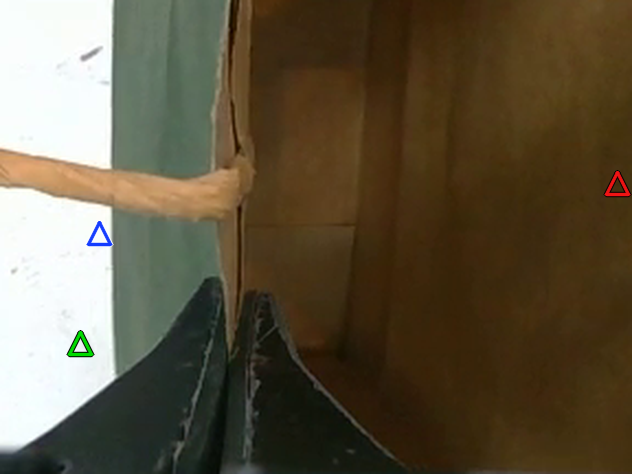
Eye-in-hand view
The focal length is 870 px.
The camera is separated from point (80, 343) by 18.3 in.
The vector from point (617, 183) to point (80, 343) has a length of 12.3 in.
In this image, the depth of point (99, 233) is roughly 18.0 in.
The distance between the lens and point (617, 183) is 9.7 in.
